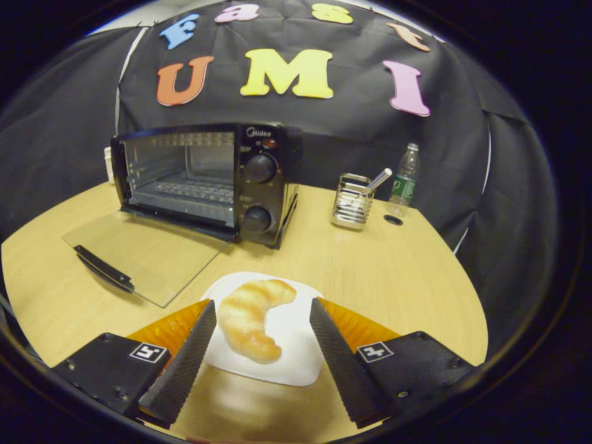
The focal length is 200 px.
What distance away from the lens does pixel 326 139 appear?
632 millimetres

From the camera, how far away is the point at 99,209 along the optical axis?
30.5cm

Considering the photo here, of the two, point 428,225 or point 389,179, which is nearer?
point 428,225

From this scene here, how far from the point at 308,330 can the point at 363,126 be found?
688mm

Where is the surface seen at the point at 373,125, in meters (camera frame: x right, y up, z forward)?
(0.286, 0.375, 0.581)

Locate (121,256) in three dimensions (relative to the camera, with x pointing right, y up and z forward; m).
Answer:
(-0.254, -0.059, 0.205)

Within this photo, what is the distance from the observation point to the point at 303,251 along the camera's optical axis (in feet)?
0.998

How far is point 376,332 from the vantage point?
93 mm

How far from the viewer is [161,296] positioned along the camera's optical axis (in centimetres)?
17.2

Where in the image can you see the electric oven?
(201, 179)

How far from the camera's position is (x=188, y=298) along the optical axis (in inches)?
7.15

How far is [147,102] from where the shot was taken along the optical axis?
58.2cm

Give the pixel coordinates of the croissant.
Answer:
[250, 318]

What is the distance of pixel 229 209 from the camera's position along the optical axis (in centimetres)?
29.4

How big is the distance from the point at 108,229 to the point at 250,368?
0.370 m

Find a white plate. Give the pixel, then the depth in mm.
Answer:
(290, 345), 145 mm

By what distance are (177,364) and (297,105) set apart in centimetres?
76.5

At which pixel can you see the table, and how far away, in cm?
(395,277), 26.6 cm

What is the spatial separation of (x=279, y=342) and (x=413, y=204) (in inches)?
28.62

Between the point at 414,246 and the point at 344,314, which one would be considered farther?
the point at 414,246

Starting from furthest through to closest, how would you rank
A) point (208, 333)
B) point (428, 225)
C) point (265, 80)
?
point (265, 80) > point (428, 225) > point (208, 333)
